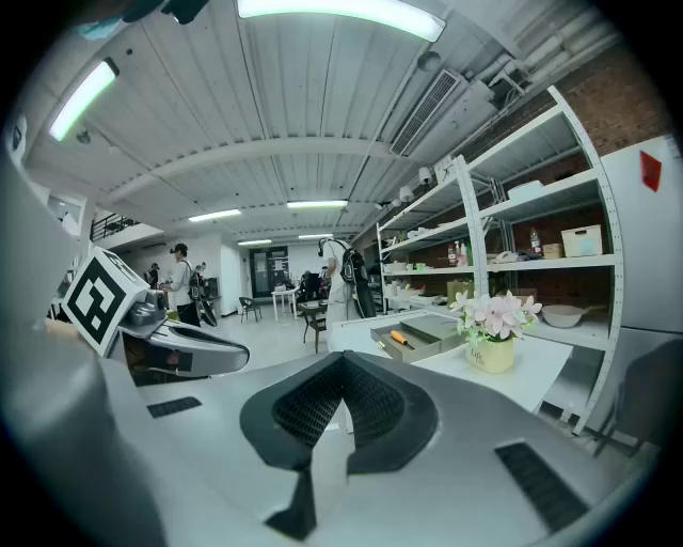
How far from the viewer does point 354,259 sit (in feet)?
5.706

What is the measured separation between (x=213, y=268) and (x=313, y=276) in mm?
3322

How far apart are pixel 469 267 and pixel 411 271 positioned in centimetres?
89.6

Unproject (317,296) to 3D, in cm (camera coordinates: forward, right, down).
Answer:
(417.5, -67.2, 61.5)

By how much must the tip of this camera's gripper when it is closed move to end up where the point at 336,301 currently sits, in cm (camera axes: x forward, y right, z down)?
(165.6, -6.4, 26.5)

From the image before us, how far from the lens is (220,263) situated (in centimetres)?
438.3

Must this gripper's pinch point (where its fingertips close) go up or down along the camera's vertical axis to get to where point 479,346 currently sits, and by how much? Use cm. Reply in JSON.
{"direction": "down", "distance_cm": 12.3}

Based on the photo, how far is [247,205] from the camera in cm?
335.6

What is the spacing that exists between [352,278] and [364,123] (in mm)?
1986

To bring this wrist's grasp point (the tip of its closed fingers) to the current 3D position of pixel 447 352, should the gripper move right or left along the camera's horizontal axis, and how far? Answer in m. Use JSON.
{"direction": "right", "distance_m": 0.331}

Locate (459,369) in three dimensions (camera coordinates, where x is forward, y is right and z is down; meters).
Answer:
(0.321, 0.294, 0.243)

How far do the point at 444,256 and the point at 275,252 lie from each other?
498.1 centimetres

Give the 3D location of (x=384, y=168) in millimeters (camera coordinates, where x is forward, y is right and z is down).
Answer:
(2565, 750, -1890)

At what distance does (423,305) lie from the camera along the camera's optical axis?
6.035ft

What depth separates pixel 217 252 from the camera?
14.327 feet

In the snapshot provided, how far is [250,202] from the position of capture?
325.4cm

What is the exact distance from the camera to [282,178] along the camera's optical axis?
2.631 meters

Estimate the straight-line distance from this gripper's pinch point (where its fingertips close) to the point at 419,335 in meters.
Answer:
0.544

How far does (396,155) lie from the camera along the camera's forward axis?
1.927m

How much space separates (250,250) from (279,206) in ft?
8.741

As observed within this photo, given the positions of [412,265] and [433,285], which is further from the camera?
[433,285]

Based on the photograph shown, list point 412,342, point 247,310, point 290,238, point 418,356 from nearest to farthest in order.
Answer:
1. point 418,356
2. point 412,342
3. point 247,310
4. point 290,238

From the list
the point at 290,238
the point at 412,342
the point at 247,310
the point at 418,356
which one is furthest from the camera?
the point at 290,238

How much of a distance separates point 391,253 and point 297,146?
2.449m

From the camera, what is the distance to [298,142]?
1.703 m

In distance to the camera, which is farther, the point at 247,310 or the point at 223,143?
the point at 247,310

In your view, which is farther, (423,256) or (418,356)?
(423,256)
